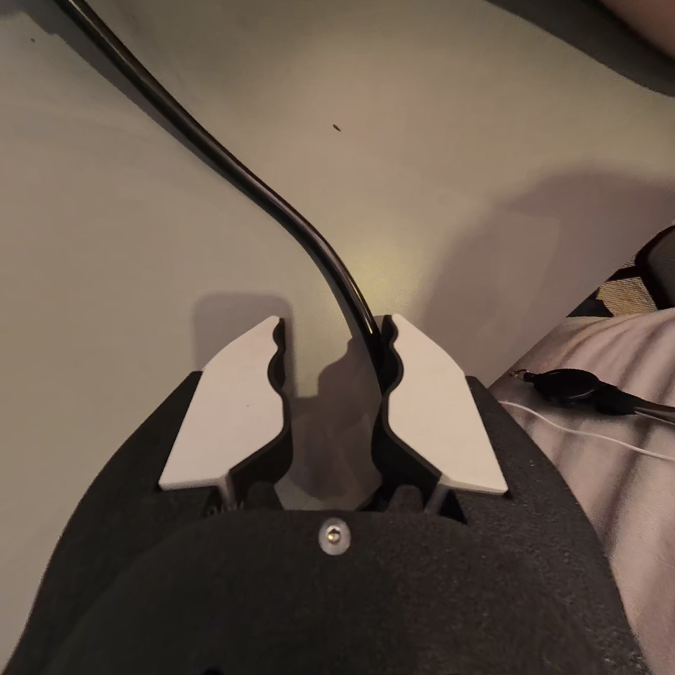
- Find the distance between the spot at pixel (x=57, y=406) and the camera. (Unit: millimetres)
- Close to 142 millimetres.
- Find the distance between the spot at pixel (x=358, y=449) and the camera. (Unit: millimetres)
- Close to 158 millimetres.
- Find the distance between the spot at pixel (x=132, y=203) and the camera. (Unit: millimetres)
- Close to 135 millimetres.
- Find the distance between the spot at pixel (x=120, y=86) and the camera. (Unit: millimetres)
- Close to 129 millimetres.
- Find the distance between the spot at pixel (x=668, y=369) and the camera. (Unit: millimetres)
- Close to 147 millimetres.
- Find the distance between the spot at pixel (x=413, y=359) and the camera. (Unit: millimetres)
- Close to 98 millimetres.
